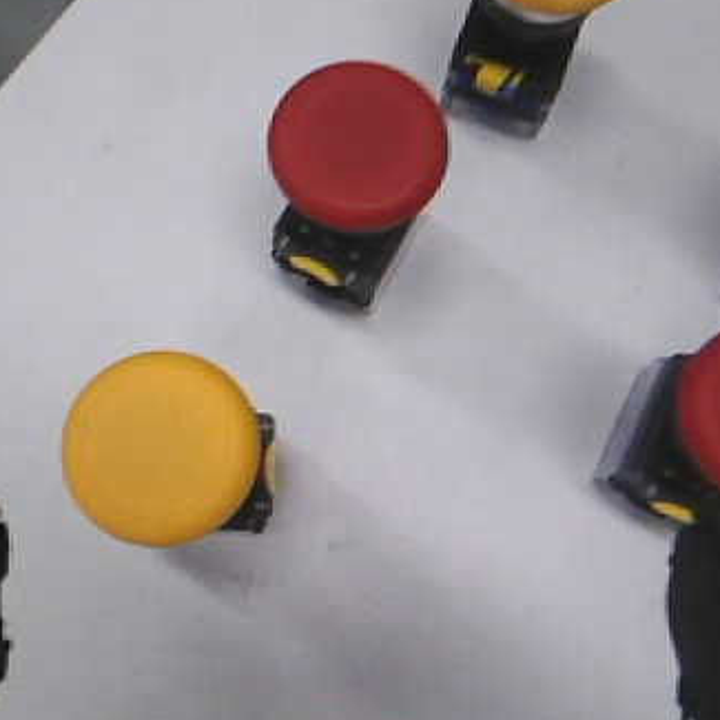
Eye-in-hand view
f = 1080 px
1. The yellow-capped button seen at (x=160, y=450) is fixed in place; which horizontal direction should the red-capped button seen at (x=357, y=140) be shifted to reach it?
Left.
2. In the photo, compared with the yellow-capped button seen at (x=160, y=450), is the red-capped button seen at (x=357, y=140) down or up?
Up.
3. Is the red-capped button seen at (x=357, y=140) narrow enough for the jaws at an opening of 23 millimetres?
No.
